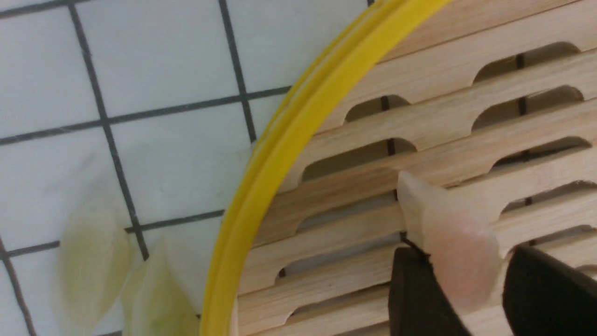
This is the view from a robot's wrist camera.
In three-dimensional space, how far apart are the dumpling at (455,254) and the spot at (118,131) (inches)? approximately 4.5 inches
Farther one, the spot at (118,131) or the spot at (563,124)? the spot at (118,131)
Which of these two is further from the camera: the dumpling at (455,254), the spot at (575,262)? the spot at (575,262)
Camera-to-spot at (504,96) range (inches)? approximately 4.8 inches
